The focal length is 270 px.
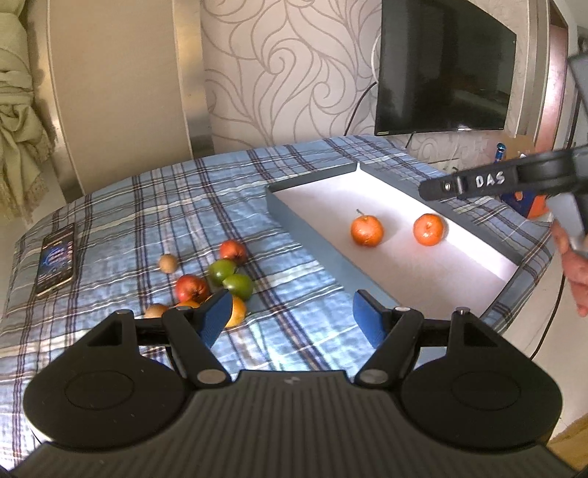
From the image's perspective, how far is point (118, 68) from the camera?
413 mm

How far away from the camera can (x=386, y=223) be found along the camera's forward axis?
0.368 m

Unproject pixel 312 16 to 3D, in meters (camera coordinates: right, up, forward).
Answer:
(0.051, 0.563, 0.558)

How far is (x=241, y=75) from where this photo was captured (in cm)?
59.0

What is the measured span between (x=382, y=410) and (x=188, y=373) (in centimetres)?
4.9

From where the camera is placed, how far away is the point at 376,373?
61 mm

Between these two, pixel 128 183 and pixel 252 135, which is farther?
pixel 252 135

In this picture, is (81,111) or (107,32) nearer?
(107,32)

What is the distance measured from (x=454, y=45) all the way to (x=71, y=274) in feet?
3.860

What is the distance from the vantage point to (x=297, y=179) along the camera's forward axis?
1.328 feet

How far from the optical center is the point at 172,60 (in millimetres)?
460

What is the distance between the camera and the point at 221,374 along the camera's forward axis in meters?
0.063

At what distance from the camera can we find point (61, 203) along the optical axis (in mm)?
480

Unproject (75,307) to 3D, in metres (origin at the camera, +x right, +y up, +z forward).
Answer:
(-0.267, -0.094, 0.249)

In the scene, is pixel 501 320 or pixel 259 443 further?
pixel 501 320

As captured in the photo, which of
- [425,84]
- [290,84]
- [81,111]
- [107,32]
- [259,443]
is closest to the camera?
[259,443]

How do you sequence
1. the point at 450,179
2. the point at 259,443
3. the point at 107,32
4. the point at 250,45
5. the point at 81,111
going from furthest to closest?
the point at 250,45 > the point at 81,111 > the point at 107,32 > the point at 450,179 > the point at 259,443

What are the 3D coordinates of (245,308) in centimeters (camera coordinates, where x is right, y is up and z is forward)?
(-4.5, -7.2, 24.7)

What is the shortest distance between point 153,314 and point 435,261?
1.034 feet

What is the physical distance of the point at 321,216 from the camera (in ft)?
1.258

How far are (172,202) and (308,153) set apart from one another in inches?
11.88

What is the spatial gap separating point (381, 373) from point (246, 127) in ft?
2.301

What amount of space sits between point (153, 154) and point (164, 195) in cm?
18.3
